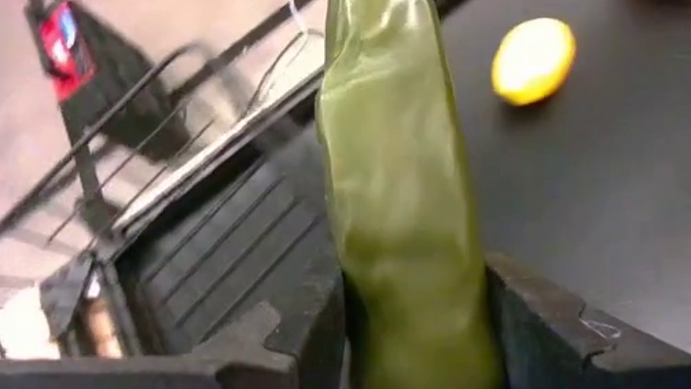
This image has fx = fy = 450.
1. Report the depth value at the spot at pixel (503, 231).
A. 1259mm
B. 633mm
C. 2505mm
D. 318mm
D
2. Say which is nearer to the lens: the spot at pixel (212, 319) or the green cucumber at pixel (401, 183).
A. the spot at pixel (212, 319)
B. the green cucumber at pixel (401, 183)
B
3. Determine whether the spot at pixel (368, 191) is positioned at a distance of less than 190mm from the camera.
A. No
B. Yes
B
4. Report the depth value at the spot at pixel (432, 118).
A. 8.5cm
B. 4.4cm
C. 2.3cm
A
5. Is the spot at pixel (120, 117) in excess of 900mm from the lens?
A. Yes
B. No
A
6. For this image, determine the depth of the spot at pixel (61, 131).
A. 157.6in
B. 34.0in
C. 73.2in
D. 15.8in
C
